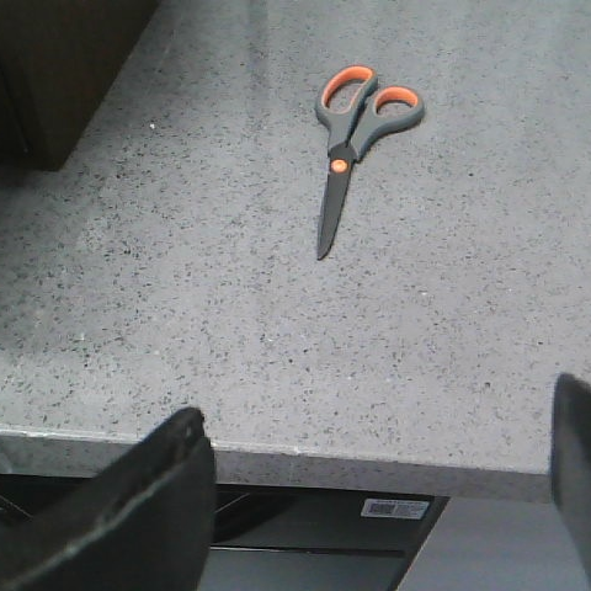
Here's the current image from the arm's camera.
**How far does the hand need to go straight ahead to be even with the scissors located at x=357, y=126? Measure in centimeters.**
Roughly 35.4 centimeters ahead of the tips.

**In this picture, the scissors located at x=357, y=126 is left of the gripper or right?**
Easy: left.

